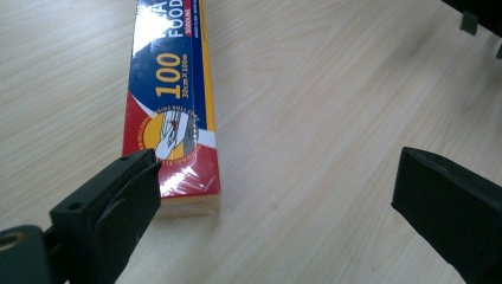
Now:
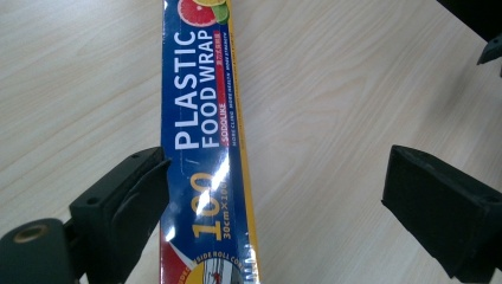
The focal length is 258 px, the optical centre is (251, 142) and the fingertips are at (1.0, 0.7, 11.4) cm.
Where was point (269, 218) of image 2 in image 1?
[236, 127]
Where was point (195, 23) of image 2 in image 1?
out of view
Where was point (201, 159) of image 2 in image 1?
[167, 43]
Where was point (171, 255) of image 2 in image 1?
[134, 107]
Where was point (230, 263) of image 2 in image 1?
[186, 114]
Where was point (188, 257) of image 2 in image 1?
[150, 108]
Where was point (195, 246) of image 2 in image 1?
[157, 101]
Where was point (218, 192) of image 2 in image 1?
[180, 65]
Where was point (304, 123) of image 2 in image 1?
[272, 57]
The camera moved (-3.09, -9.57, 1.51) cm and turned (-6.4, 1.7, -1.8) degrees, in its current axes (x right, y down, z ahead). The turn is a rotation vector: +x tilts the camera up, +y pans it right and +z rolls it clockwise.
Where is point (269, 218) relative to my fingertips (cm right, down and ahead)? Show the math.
Same point in image 1: (236, 127)
Lens distortion: small
With the camera's turn undone = (236, 127) rotated by (6.4, -1.7, 1.8) degrees = (229, 97)
Parallax in y = 97 - 218 = -121 px
Pixels from centre = 97 - 142 = -45 px
Depth = (focal length * move down - pixels from centre * move ahead) / parallax = (258 * (-9.57) - (-45) * 1.51) / (-121) = (-2469.06 - (-67.95)) / (-121) = -2401.11 / (-121) = 19.8 cm
Right of the camera = (x - centre x) * depth / focal length = (269 - 251) * 19.8 / 258 = 1.4 cm
Down from the camera = (y - centre y) * depth / focal length = (218 - 142) * 19.8 / 258 = 5.8 cm
From the fingertips = (right, down, depth) - fingertips = (1.4, 5.8, 19.8) - (1.0, 0.7, 11.4) = (0.4, 5.1, 8.4) cm
Between the fingers? no
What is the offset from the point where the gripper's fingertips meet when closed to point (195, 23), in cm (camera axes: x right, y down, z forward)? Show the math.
Same point in image 1: out of view, so can't triangulate
Estimated depth ~ 17.8 cm
Right of the camera = (x - centre x) * depth / focal length = (195 - 251) * 17.8 / 258 = -3.9 cm
Down from the camera = (y - centre y) * depth / focal length = (23 - 142) * 17.8 / 258 = -8.2 cm
From the fingertips = (right, down, depth) - fingertips = (-3.9, -8.2, 17.8) - (1.0, 0.7, 11.4) = (-4.9, -8.9, 6.4) cm
Between the fingers? no
